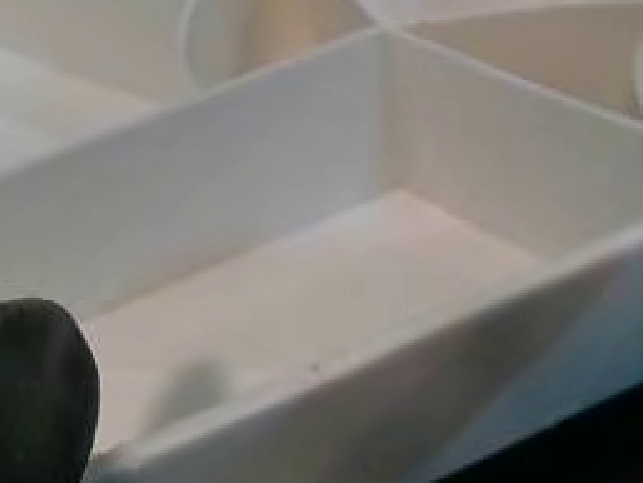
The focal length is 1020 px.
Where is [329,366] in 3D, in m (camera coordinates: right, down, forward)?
(0.001, 0.013, 0.111)

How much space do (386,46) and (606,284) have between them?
6.5cm

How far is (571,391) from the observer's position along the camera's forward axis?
13.1 centimetres

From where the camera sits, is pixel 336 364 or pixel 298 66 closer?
pixel 336 364

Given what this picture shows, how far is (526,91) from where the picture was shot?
0.491 ft

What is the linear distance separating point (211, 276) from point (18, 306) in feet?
0.236

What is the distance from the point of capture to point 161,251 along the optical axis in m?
0.164

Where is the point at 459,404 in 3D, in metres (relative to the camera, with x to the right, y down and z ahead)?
(0.016, 0.019, 0.123)

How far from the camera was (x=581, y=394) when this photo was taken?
131 mm

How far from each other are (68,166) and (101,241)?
13mm

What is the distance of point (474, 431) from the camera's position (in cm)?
13.0

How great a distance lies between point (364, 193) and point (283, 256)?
18mm

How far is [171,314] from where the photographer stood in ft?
0.535

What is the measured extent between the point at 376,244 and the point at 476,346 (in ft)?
0.181

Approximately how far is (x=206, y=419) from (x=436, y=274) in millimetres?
63

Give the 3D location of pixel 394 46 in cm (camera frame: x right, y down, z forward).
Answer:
(1.2, -3.2, 16.4)

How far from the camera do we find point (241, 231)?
169 mm

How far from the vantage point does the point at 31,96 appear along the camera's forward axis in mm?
204

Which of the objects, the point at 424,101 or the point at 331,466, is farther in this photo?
the point at 424,101

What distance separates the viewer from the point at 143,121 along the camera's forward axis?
157mm
